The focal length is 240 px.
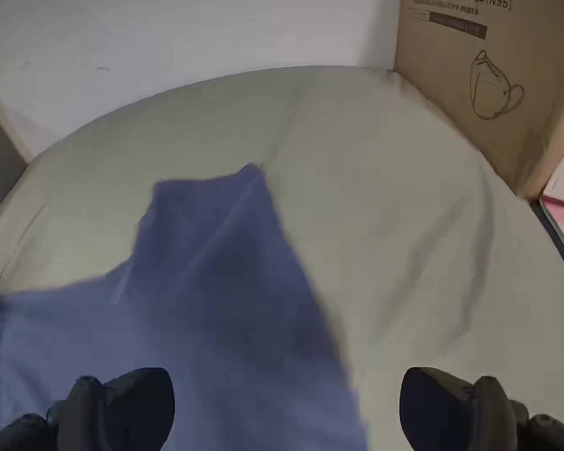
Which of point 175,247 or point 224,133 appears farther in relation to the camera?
point 224,133

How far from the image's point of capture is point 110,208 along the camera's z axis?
294 millimetres

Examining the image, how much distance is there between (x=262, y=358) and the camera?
0.157 metres

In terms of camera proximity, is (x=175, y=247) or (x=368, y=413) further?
(x=175, y=247)

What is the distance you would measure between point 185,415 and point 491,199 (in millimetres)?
411

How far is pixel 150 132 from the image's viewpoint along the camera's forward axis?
44.0 centimetres

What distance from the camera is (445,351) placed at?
14.3 cm

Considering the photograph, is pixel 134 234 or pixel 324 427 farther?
pixel 134 234

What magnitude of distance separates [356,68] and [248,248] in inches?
27.18

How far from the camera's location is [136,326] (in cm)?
17.8

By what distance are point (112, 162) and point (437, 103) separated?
27.37 inches

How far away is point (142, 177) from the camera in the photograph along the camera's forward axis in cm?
32.8

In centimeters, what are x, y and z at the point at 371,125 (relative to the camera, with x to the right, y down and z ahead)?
(14.1, -16.5, 36.0)

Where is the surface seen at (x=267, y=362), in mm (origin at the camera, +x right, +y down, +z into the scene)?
(-11, 97, 154)

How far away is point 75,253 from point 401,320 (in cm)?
38.3

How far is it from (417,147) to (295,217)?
0.230 metres

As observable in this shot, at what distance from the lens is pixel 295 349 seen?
0.159 meters

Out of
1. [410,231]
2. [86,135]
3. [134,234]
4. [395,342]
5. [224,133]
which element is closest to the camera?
[395,342]

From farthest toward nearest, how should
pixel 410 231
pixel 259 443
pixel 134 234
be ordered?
pixel 134 234 → pixel 410 231 → pixel 259 443

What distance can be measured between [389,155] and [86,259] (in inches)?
16.32

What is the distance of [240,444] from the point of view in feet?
0.381

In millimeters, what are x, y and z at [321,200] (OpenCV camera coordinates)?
(41, -27, 255)

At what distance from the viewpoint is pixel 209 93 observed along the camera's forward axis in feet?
1.782
